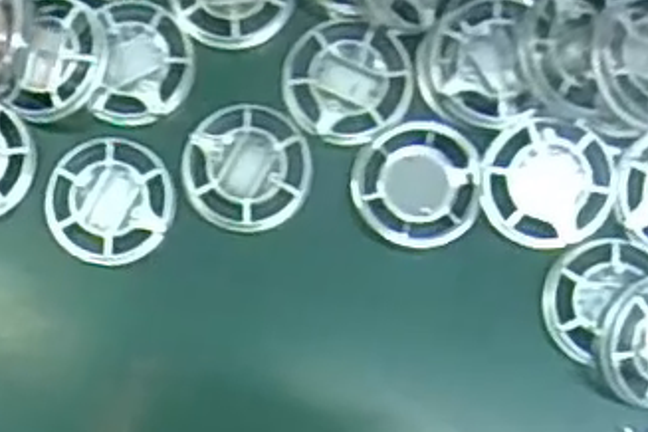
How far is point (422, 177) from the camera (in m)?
0.340
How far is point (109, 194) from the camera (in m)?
0.346
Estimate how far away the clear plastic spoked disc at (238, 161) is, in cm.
34.5
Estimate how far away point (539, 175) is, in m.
0.336
